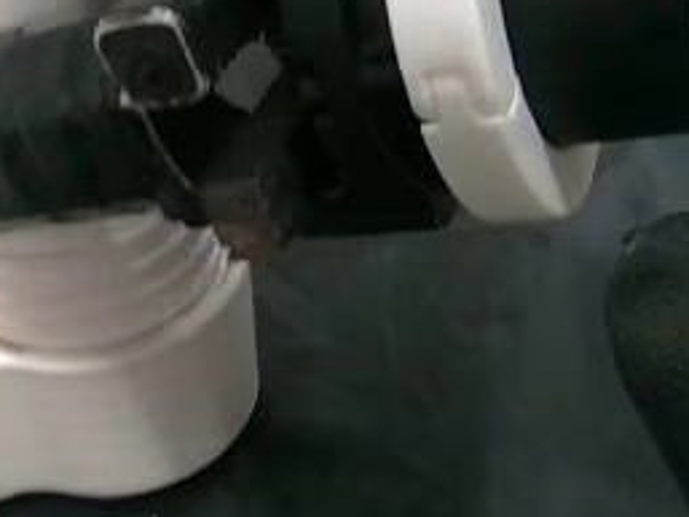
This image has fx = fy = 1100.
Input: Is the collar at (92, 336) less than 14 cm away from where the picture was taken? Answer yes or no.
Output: No.
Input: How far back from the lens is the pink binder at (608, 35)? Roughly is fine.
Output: The camera can't see the pink binder from here.
